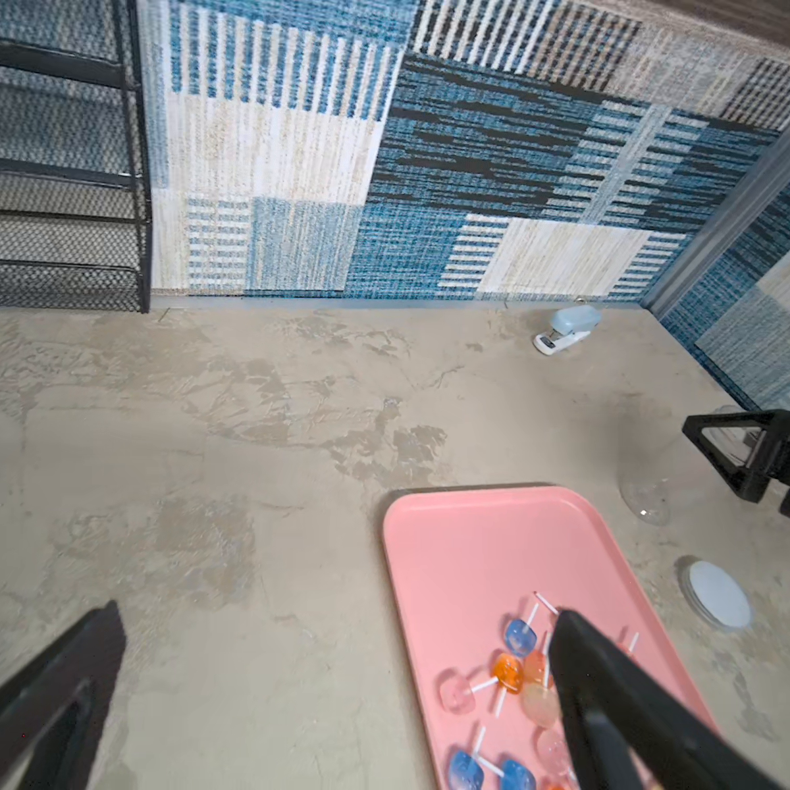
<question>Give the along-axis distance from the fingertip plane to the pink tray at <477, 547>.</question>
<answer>About 8 inches</answer>
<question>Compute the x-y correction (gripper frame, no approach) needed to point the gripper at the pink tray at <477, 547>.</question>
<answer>Right: 5 inches; down: 8 inches</answer>
